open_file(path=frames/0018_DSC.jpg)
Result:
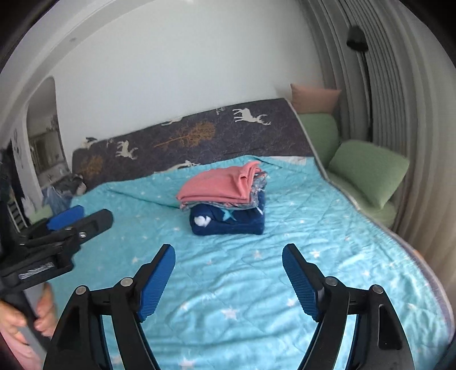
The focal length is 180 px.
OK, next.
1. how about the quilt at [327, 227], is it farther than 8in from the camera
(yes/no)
yes
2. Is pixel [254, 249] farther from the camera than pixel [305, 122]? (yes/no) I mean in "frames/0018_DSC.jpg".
no
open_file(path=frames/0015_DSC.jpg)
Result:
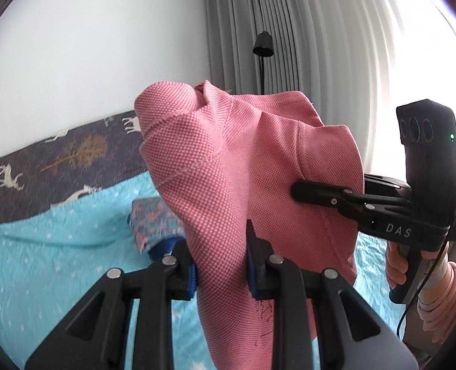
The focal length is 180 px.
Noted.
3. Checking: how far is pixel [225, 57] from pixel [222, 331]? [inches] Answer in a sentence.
That's roughly 66.3in.
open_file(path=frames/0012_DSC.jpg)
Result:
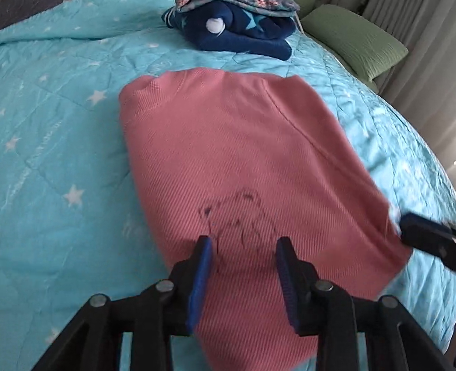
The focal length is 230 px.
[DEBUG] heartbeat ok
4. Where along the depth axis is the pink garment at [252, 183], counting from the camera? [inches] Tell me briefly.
Depth: 5.8in.
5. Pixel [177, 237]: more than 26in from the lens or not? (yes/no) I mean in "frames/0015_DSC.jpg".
no
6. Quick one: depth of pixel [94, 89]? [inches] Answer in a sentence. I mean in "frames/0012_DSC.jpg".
The depth is 9.0in.
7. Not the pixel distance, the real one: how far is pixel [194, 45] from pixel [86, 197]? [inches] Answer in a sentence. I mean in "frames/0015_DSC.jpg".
I'd say 58.3in.
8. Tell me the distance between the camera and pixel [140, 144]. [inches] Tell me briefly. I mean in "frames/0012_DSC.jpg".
5.9in.
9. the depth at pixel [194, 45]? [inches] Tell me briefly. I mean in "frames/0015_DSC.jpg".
Somewhere near 49.9in.
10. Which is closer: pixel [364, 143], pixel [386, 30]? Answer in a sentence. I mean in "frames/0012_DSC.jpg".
Pixel [364, 143] sits closer.
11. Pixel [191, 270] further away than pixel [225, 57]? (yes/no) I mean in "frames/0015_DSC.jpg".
no
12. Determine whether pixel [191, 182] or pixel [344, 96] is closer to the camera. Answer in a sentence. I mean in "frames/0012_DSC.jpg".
Pixel [191, 182] is closest.
